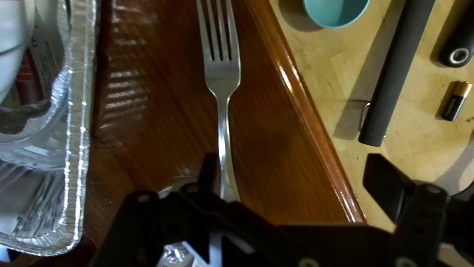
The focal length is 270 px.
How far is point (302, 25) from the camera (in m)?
0.329
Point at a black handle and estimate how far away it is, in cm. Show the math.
Position in the image: (417, 25)
Opposite edges: (383, 66), (406, 74)
Span in pixels = √((406 - 383)² + (74 - 66)²) = 24 px
Physical span ≈ 2.7 cm
Distance from the camera = focal length · physical span / span in pixels = 270 · 2.7 / 24 = 30.4 cm
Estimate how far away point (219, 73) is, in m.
0.202
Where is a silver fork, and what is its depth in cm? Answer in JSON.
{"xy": [221, 53], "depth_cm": 19.8}
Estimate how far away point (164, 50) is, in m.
0.205
